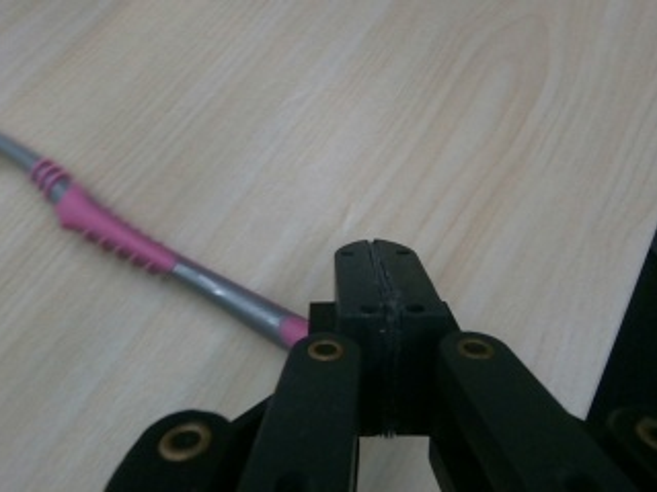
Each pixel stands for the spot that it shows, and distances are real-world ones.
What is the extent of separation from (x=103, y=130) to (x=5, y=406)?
3.19 inches

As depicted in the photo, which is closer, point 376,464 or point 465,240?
point 376,464

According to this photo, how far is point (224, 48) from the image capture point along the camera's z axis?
151 mm

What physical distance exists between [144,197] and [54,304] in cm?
3.7

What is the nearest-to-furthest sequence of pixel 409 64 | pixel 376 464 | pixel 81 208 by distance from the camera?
pixel 376 464, pixel 81 208, pixel 409 64

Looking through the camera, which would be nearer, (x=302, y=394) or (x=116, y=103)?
(x=302, y=394)

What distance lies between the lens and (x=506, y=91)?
148 mm

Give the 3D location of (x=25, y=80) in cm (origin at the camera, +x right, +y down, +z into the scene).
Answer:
(-9.7, -5.3, 14.3)

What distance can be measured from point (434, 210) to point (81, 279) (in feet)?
0.33

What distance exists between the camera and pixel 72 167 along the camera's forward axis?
0.437 feet

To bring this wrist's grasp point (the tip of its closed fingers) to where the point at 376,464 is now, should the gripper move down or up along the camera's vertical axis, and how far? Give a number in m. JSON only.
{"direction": "down", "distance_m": 0.043}

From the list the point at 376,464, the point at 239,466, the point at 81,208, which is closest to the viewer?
the point at 239,466

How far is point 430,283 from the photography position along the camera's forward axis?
87mm

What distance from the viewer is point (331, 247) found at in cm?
12.7

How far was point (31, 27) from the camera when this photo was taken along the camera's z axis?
151 millimetres

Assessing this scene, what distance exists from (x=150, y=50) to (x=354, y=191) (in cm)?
8.5

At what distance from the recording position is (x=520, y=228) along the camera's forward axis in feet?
0.43

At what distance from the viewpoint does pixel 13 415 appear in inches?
4.30

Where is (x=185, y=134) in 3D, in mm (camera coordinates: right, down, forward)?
(-44, -35, 138)

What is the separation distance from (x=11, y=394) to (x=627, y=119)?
0.650ft

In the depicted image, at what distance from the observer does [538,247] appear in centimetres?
12.9

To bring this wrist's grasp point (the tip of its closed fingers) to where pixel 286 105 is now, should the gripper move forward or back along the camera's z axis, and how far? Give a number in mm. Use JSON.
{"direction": "forward", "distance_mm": 30}

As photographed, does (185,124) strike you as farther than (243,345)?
Yes

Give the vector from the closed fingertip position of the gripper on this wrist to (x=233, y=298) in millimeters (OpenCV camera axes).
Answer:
(-37, 6, 6)

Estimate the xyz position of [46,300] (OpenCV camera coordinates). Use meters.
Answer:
(-0.075, 0.014, 0.119)

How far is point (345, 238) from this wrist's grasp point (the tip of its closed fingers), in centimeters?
1.9
